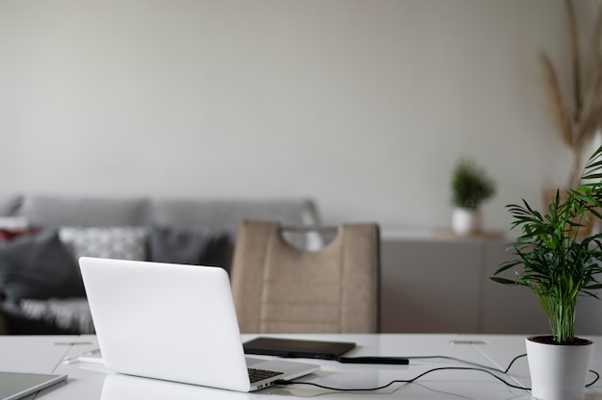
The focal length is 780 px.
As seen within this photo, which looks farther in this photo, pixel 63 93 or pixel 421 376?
pixel 63 93

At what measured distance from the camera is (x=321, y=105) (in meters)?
4.21

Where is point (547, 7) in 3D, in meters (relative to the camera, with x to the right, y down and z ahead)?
(1.34, -1.05, 4.25)

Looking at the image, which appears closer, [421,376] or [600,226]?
[421,376]

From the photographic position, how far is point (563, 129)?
4.21m

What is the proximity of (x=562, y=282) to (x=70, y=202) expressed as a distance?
3118 mm

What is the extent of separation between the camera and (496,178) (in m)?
4.28

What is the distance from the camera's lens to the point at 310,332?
209cm

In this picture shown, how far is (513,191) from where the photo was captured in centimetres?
428

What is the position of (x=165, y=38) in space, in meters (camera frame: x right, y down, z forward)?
(-0.72, -0.85, 4.14)

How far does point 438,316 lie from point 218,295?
8.89 ft

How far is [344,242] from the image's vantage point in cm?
215

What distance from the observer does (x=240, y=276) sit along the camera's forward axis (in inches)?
84.5

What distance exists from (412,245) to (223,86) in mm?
1331

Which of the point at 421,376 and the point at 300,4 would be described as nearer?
the point at 421,376

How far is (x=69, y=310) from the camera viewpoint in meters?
3.20

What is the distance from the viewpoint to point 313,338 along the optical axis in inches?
69.8

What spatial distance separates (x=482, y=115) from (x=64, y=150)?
225cm

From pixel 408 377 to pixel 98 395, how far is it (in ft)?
1.76

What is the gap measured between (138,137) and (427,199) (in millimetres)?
1589

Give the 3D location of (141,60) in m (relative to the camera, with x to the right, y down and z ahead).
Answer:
(-0.84, -0.74, 4.14)
